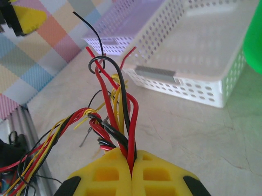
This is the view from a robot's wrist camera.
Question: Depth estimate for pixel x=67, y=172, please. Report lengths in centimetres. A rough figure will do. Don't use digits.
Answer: thirty-three centimetres

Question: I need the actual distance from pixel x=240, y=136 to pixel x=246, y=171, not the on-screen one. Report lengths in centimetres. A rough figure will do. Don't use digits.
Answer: five centimetres

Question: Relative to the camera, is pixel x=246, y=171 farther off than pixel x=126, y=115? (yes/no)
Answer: yes

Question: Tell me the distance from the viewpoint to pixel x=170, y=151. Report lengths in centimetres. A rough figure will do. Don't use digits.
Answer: twenty-five centimetres

